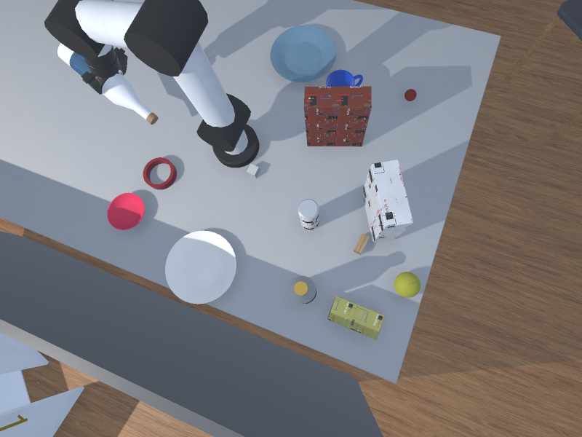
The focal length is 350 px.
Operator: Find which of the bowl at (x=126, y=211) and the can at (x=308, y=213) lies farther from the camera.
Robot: bowl
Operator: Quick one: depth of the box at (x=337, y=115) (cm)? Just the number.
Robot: 88.0
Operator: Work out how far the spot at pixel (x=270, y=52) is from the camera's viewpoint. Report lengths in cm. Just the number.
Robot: 112.2
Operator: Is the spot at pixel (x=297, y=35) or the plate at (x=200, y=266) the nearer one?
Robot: plate at (x=200, y=266)
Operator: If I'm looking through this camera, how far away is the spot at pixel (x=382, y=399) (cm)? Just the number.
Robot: 155.7
